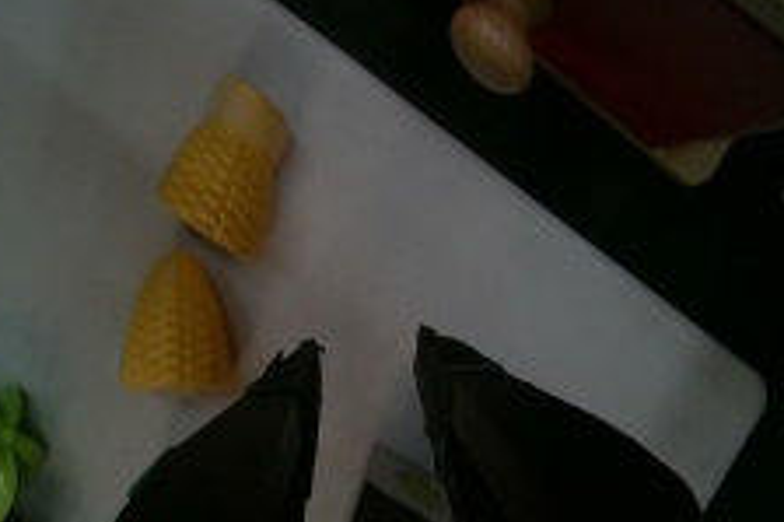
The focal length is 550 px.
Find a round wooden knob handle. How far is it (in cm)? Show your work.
Position in the image: (491, 36)
Edge pixels: (459, 9), (530, 30)
Apparent span = √((530 − 459)² + (30 − 9)²) = 74 px
Physical span ≈ 2.1 cm
Depth = focal length × physical span / apparent span = 550 × 2.1 / 74 = 15.6 cm
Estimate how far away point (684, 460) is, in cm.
19.7
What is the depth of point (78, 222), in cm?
23.3
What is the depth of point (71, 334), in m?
0.236
